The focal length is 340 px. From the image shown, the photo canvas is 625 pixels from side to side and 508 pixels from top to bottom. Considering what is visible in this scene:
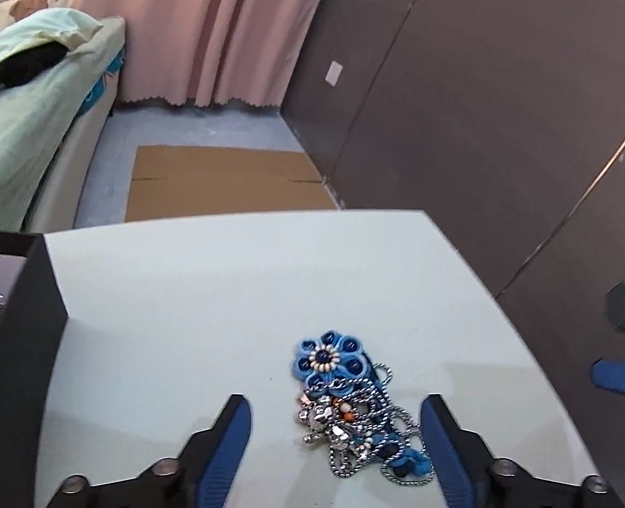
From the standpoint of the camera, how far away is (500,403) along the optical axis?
0.187m

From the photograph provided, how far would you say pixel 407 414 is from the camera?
165 mm

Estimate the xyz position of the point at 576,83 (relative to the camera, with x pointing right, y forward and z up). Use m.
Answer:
(0.460, 0.416, 0.341)

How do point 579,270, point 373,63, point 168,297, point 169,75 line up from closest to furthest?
point 168,297 → point 579,270 → point 373,63 → point 169,75

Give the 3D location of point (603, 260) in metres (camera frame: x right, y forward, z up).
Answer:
(0.471, 0.403, 0.015)

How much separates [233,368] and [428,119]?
0.800 meters

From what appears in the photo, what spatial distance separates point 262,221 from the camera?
24.9 cm

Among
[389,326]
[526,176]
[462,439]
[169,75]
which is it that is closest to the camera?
[462,439]

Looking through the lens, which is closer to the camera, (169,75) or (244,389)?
(244,389)

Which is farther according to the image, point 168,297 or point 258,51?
point 258,51

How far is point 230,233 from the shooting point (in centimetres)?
23.0

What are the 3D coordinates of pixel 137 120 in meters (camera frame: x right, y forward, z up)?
(-0.745, 1.234, 0.599)

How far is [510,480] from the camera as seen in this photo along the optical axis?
0.056m

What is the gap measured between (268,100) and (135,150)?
70.3 centimetres

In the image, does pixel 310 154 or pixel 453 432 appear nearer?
pixel 453 432

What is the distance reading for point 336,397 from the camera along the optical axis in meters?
0.154

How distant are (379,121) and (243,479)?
986 mm

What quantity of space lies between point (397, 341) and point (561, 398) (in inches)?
19.63

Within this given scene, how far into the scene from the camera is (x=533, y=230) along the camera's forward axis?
0.531m

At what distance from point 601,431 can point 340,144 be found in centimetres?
109.6

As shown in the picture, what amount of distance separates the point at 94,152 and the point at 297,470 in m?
1.260

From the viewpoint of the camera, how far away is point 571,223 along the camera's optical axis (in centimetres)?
45.9

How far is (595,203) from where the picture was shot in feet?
1.361
